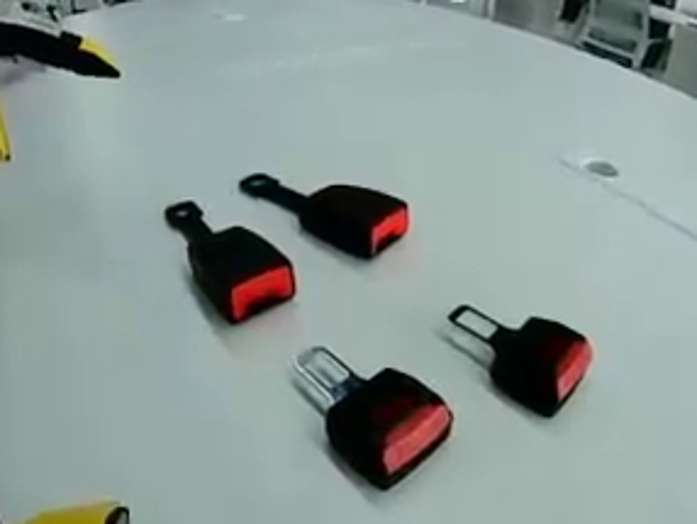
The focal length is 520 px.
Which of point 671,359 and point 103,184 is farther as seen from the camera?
point 103,184

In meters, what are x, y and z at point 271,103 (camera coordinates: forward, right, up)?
(0.648, -0.102, 0.206)

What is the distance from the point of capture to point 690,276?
1.304ft

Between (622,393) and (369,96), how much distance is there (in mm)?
531

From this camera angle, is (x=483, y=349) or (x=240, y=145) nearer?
(x=483, y=349)

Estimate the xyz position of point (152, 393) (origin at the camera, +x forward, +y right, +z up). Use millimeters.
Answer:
(274, -113, -73)

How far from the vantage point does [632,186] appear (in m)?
0.536

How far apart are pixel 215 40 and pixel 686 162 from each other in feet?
2.909

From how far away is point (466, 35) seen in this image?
1.115m

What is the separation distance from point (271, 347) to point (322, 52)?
69.6 cm

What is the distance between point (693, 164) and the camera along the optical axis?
24.88 inches

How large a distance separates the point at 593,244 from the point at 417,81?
454 mm

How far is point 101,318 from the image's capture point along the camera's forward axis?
12.68 inches

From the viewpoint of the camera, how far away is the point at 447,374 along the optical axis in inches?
11.63

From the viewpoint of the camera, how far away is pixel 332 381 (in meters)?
0.286

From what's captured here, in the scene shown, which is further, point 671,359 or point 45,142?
point 45,142

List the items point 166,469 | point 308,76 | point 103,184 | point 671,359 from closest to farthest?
1. point 166,469
2. point 671,359
3. point 103,184
4. point 308,76

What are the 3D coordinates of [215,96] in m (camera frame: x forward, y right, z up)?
(0.677, -0.187, 0.230)

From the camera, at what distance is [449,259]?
0.389m

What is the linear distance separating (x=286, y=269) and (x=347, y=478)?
0.466 feet

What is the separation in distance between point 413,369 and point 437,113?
0.454m

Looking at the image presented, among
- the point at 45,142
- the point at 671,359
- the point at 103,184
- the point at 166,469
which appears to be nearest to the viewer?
the point at 166,469

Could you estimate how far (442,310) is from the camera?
34.1 centimetres
